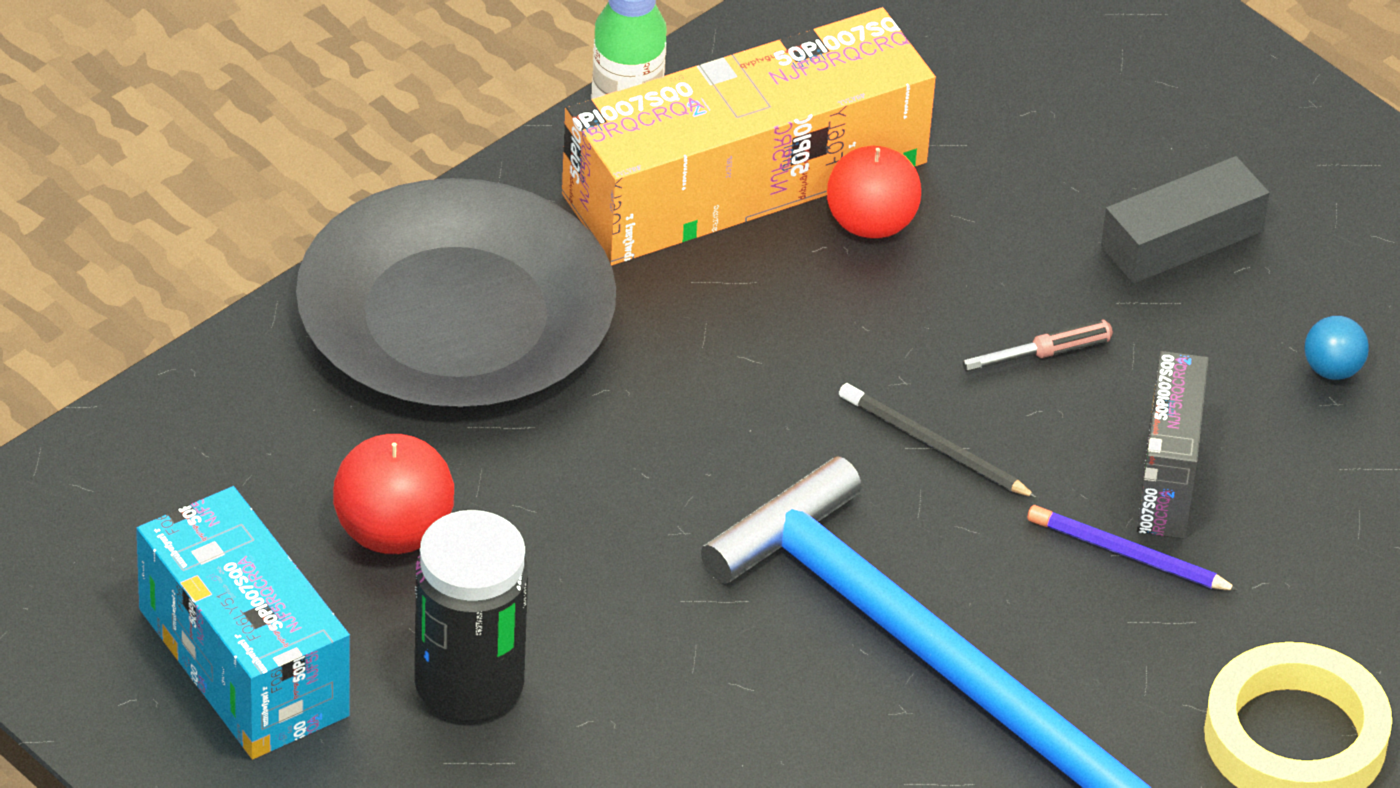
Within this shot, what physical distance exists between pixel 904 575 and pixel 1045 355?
0.205 meters

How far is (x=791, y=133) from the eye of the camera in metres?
3.700

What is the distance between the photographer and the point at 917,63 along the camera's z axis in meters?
3.735

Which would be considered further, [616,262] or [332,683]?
[616,262]

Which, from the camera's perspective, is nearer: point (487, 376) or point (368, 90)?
point (487, 376)

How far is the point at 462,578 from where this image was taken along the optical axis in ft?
11.008

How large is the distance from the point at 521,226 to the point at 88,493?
345mm

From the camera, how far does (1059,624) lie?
3515 millimetres

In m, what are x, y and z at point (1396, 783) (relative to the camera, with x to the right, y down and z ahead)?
(0.410, 0.229, 3.441)

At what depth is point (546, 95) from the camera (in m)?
4.999

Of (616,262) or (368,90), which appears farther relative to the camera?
(368,90)

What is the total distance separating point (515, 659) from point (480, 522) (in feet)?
0.290

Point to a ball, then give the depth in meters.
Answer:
(1336, 347), 3.638 meters

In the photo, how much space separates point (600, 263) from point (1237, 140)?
443mm

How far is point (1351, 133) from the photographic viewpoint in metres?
3.822

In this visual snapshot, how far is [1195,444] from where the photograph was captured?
11.567 feet

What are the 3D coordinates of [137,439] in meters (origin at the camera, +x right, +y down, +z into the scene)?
(-0.345, 0.028, 3.585)

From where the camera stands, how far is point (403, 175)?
4.924 m
